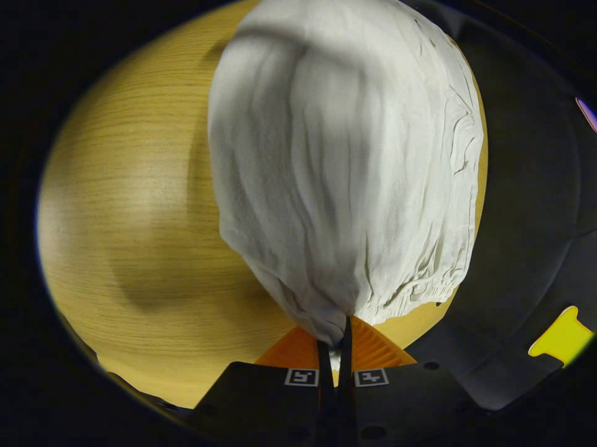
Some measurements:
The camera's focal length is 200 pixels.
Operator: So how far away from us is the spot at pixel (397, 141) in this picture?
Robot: Estimated at 0.124 metres.
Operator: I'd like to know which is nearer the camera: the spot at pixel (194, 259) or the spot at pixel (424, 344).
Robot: I'd say the spot at pixel (194, 259).
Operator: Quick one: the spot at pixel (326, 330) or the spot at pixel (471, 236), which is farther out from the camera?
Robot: That would be the spot at pixel (471, 236).
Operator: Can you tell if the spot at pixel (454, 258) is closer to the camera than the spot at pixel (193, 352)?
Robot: No
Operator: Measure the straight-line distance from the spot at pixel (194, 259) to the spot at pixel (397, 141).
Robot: Best guess: 0.160 metres.
